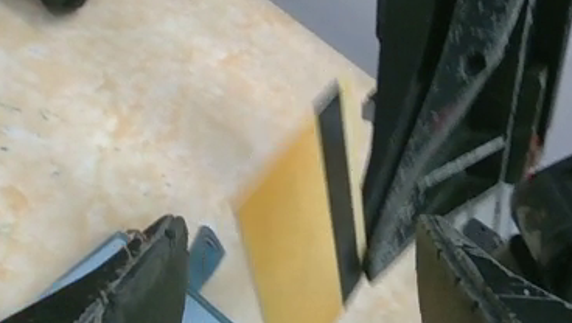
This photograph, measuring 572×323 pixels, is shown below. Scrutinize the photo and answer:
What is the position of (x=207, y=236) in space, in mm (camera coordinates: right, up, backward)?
(-46, -44, -398)

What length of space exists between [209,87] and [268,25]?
15.7 centimetres

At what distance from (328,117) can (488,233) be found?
1.462ft

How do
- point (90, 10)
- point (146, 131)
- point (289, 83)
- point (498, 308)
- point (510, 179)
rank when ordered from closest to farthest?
point (498, 308)
point (510, 179)
point (146, 131)
point (90, 10)
point (289, 83)

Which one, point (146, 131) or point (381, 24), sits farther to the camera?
point (146, 131)

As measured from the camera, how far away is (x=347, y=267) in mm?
213

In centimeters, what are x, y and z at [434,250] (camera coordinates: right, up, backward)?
(2.8, -1.7, -12.8)

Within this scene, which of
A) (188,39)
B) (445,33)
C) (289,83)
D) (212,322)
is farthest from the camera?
(289,83)

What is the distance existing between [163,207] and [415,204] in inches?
10.11

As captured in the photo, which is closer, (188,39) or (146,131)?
(146,131)

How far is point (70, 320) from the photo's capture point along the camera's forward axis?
8.8 cm

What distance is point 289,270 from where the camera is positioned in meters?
0.182

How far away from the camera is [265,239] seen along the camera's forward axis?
0.169 meters

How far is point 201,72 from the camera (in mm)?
586

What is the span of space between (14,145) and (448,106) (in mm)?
301

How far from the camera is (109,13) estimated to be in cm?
57.5

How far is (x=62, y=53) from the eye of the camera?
0.507 metres

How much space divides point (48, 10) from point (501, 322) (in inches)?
20.25

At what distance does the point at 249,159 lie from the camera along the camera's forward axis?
1.770 feet

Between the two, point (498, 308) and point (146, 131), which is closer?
point (498, 308)

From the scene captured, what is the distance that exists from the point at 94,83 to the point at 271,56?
212mm

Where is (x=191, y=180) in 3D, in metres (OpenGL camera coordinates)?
(-0.068, -0.014, -0.487)

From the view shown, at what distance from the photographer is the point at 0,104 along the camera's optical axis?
0.441m
